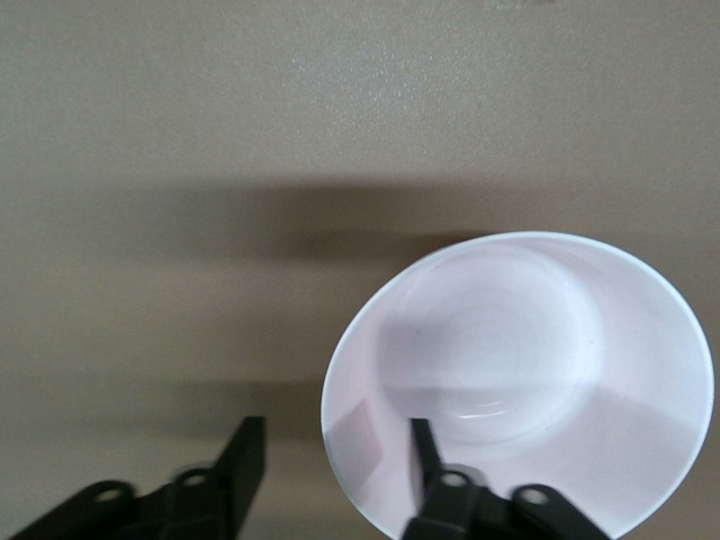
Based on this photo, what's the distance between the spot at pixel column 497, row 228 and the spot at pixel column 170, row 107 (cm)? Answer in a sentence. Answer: The real-world distance between the spot at pixel column 497, row 228 and the spot at pixel column 170, row 107 is approximately 12.0cm.
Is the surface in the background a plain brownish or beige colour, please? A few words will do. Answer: Yes, it's plain beige-brown.
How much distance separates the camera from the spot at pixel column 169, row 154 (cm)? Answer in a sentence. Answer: The camera sees the spot at pixel column 169, row 154 at a depth of 15.1cm.
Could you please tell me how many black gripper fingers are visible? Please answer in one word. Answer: Two
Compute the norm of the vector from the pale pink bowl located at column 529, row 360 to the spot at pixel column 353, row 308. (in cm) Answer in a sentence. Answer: Between the pale pink bowl located at column 529, row 360 and the spot at pixel column 353, row 308, the distance is 7.0cm.
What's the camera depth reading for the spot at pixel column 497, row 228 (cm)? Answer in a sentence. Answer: The spot at pixel column 497, row 228 sits 15.6cm from the camera.
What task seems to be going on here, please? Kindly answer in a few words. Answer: Apparently grasping or placing a white container
